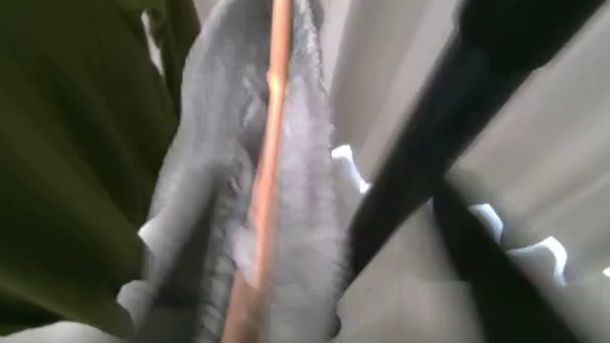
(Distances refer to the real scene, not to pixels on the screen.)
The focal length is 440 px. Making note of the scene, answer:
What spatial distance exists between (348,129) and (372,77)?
0.205 metres

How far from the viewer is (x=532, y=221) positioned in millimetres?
1127

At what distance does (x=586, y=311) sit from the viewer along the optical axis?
117.1 centimetres

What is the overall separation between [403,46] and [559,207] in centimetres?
54.9

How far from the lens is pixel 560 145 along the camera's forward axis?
3.012ft

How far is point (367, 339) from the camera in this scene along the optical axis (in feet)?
3.519

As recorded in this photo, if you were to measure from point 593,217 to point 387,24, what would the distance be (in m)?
0.662

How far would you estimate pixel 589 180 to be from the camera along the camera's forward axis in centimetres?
92.6

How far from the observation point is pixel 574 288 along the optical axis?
47.24 inches

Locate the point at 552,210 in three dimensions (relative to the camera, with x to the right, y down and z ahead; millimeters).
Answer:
(596, 94, 1043)

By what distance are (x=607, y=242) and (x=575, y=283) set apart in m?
0.212

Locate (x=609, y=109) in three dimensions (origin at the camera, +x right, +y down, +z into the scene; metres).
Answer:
(0.562, -0.114, 0.804)

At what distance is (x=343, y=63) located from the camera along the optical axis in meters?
0.965

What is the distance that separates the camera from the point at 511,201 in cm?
113.9

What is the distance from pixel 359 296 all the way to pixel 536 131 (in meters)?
0.572

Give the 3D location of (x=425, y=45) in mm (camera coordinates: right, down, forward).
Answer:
(232, -244, 843)

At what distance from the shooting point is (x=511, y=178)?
106.3 cm

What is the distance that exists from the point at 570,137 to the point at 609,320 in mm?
623
